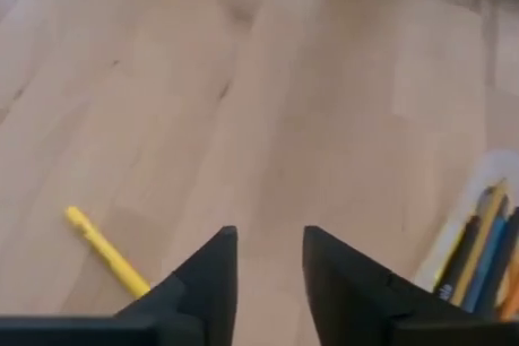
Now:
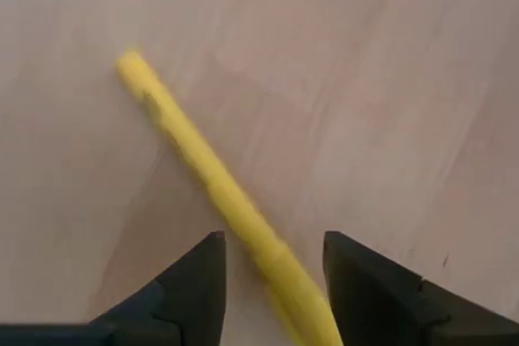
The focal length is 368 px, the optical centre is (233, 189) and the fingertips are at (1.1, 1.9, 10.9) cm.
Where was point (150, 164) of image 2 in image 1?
[81, 260]
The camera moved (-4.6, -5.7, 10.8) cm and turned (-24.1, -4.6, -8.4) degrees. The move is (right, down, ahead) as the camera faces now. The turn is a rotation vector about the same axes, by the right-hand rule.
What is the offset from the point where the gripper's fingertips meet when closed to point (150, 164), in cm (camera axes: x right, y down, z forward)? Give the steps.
In image 1: (81, 260)
Lens distortion: small
Without the rotation = (81, 260) rotated by (24.1, 4.6, 8.4) degrees = (115, 83)
Disparity in y = 83 - 164 = -81 px
Pixels from centre = 83 - 189 = -106 px
Depth = (focal length * move down - pixels from centre * move ahead) / disparity = (368 * (-5.7) - (-106) * 10.8) / (-81) = (-2097.6 - (-1144.8)) / (-81) = -952.8 / (-81) = 11.8 cm
Right of the camera = (x - centre x) * depth / focal length = (150 - 233) * 11.8 / 368 = -2.7 cm
Down from the camera = (y - centre y) * depth / focal length = (164 - 189) * 11.8 / 368 = -0.8 cm
From the fingertips = (right, down, depth) - fingertips = (-2.7, -0.8, 11.8) - (1.1, 1.9, 10.9) = (-3.8, -2.7, 0.9) cm
Between the fingers? no
